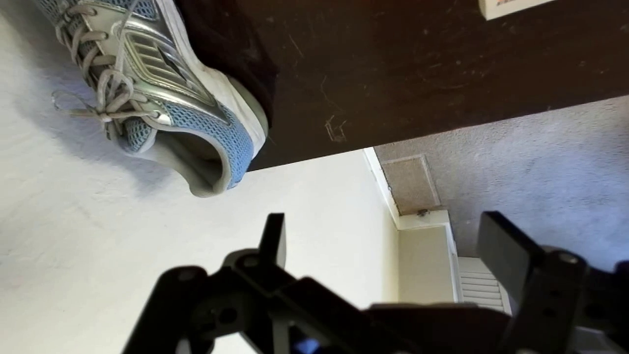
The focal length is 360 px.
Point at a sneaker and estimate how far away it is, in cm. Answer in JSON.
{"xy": [180, 113], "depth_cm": 28.2}
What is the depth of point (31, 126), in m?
0.31
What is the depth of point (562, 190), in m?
1.49
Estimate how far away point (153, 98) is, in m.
0.27
